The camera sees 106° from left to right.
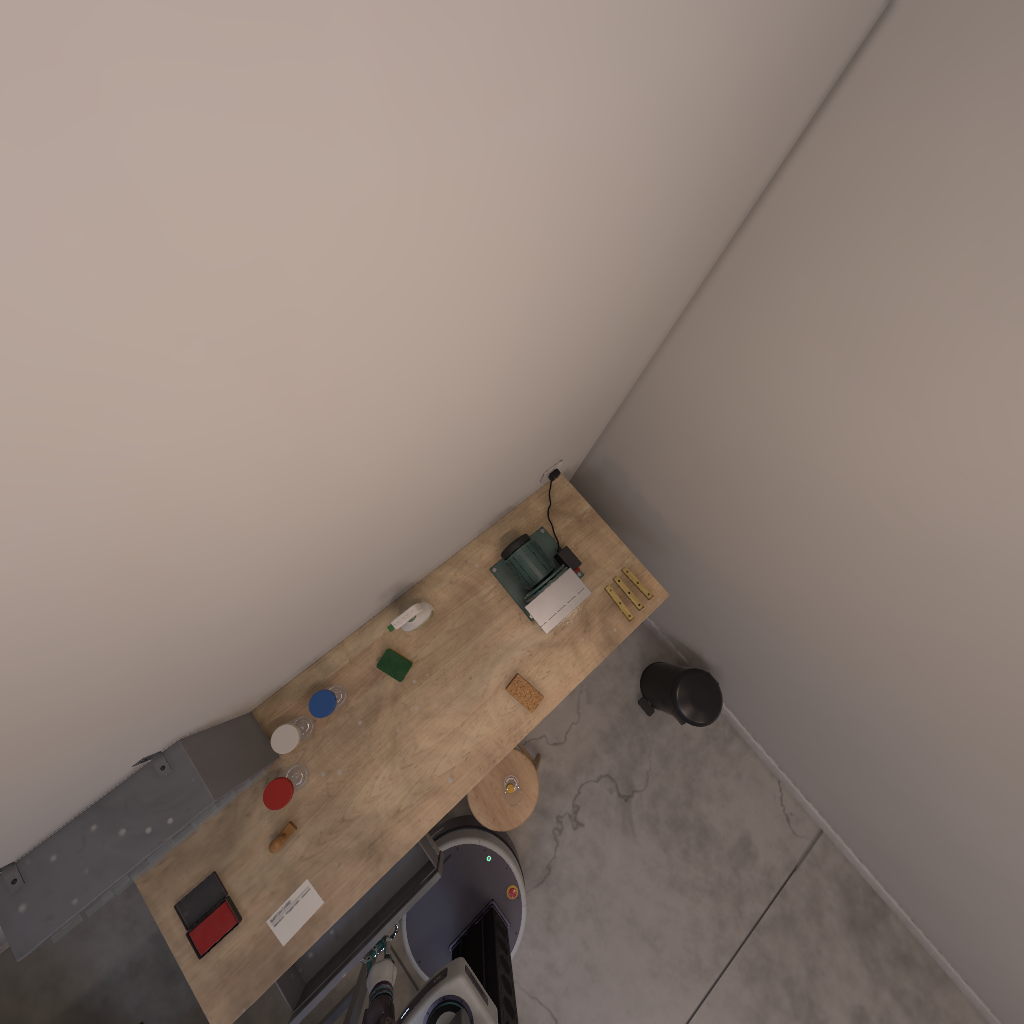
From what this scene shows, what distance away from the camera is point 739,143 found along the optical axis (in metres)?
0.463

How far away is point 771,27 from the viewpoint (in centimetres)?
34.4

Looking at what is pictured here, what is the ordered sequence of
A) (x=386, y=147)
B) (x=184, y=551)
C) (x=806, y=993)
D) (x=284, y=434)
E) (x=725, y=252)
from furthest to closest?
(x=806, y=993), (x=725, y=252), (x=184, y=551), (x=284, y=434), (x=386, y=147)

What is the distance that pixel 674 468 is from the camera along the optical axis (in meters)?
1.214

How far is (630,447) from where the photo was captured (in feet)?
4.356

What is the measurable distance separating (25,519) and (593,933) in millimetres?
2589

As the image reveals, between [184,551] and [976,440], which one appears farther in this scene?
[976,440]

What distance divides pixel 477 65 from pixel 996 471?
2.958ft

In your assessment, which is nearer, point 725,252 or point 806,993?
point 725,252

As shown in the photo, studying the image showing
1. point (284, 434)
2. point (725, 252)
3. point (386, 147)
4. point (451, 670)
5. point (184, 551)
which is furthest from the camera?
point (451, 670)

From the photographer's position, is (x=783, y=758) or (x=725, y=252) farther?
(x=783, y=758)

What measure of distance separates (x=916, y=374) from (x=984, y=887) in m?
1.840

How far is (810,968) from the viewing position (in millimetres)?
1838

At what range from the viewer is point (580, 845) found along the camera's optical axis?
6.191 feet

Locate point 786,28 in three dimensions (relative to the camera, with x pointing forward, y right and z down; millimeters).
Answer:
(358, 255, -450)

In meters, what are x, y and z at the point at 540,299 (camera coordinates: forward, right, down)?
(0.442, 0.033, -0.244)

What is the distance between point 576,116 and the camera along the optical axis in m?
0.282

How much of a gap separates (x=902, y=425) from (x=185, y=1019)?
3.147 m

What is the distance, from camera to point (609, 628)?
1.330 m

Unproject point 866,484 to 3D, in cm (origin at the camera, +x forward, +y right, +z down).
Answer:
(78.1, 71.9, -5.6)

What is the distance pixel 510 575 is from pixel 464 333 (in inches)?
40.27

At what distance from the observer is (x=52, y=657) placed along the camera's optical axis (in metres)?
0.369

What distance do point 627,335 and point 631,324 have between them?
1.35 inches
